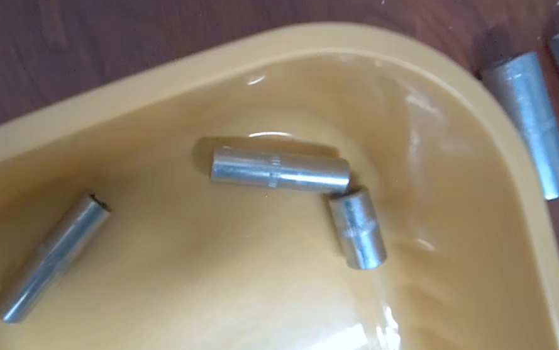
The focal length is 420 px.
Q: Camera distance of point (11, 101)? (in centimeters) Digits only.
A: 13.3
Q: Range to point (276, 229)? (in centimeters) Digits only.
A: 15.2
Q: Along the viewing direction, how far away is point (137, 313)? (in centimeters) Digits only.
A: 14.4
Q: what is distance between point (153, 226) and point (337, 180)
(in centimeters) Digits only.
A: 6.5
Q: what is distance of point (231, 329) to the camera
(in centimeters) Digits only.
A: 15.1
Q: Is distance camera to point (264, 254) smaller than 32 centimetres?
A: yes
Q: Is point (153, 226) less than 10 centimetres away from where the picture was taken?
A: no
Q: What's the range from the camera to point (337, 180)? (in centimeters) Digits only.
A: 14.9
